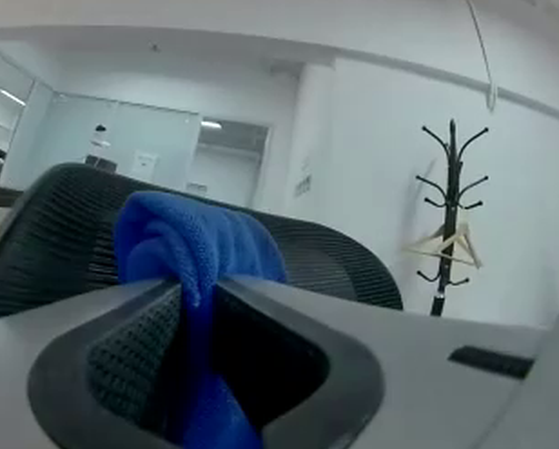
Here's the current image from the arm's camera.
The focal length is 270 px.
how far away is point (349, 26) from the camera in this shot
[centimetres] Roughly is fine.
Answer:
136
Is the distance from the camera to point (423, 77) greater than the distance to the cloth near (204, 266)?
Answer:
Yes.
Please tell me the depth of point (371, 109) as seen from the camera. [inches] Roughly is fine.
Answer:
56
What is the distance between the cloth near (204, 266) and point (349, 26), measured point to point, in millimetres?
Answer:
1747
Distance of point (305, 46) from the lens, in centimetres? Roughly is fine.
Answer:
136
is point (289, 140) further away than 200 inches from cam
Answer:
No.
